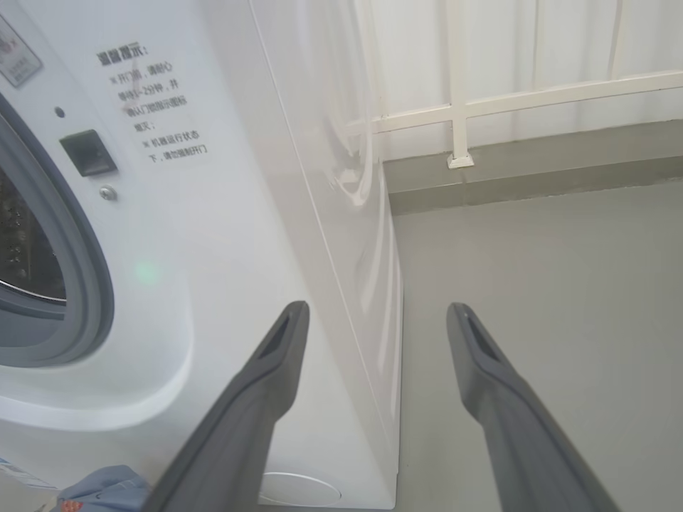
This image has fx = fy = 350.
Operator: Can you tell if point (x=449, y=393) is more than 40 cm away from the camera?
Robot: Yes
Operator: does the white railing near (x=553, y=92) sit further than 50 cm away from the lens
Robot: Yes
Operator: Give me the range from the camera to point (x=62, y=52). Report lengths in centimetres. No need to be exact.
Robot: 14 cm
Operator: How far away from the viewer does point (x=125, y=411) sit? Report lengths in centimetres. No need to be exact.
Robot: 34 cm
